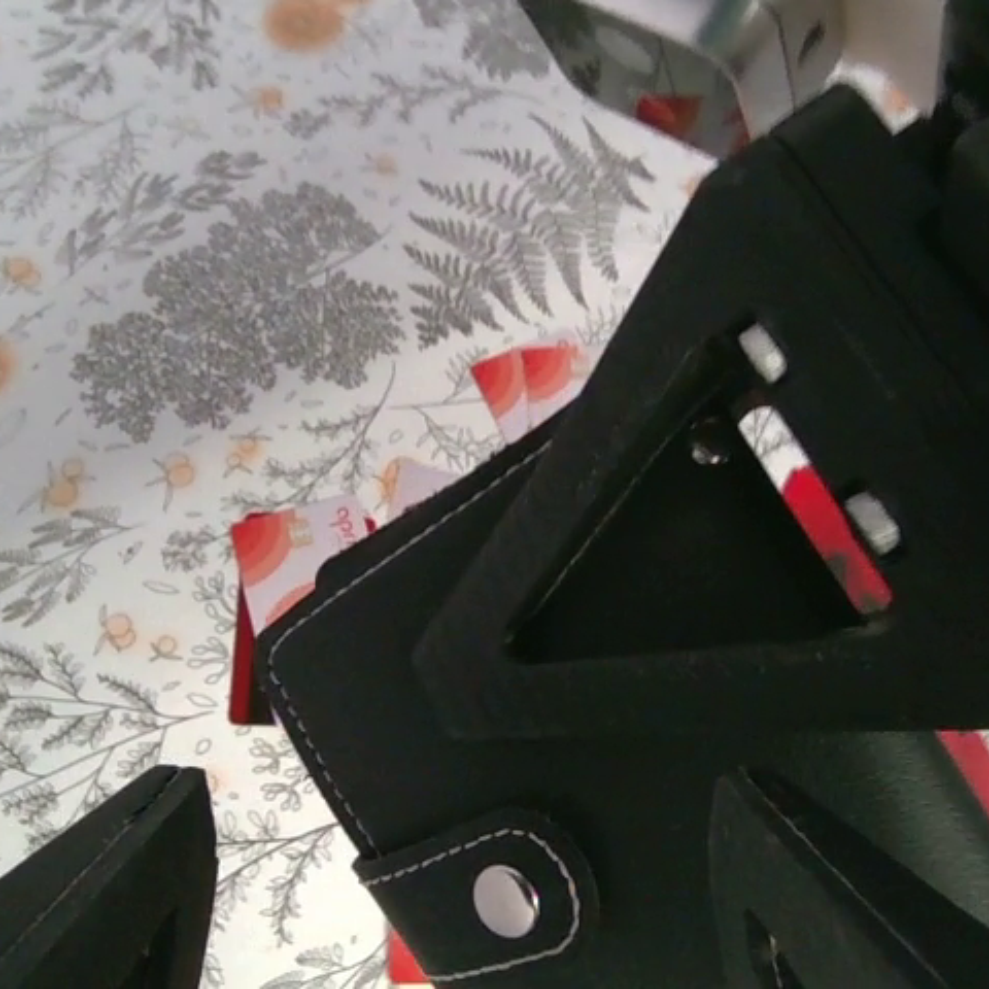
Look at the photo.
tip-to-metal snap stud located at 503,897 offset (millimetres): right 5, down 33 and forward 18
